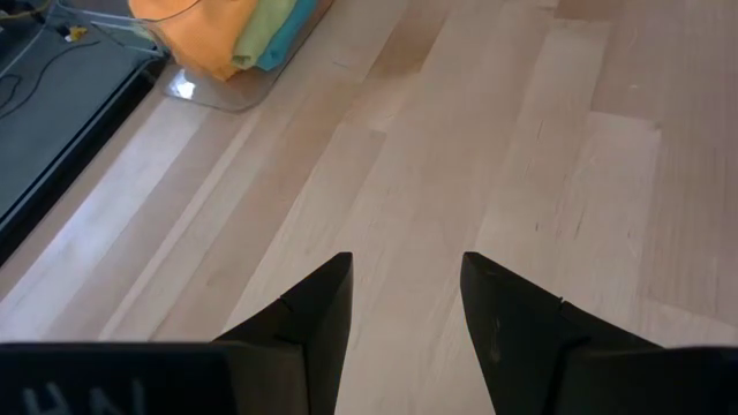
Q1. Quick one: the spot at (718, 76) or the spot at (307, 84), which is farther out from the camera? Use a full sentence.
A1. Of the spot at (307, 84) and the spot at (718, 76), the more distant from the viewpoint is the spot at (307, 84).

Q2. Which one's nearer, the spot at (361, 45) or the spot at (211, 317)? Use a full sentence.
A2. Measured from the camera, the closer of the spot at (361, 45) and the spot at (211, 317) is the spot at (211, 317).

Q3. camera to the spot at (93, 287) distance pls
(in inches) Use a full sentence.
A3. The photo places the spot at (93, 287) at a depth of 11.9 in.

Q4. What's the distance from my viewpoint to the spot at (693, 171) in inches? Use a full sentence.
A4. From the viewpoint of this photo, the spot at (693, 171) is 9.2 in away.

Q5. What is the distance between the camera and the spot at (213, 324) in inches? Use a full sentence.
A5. Seen from the camera, the spot at (213, 324) lies at a depth of 10.4 in.

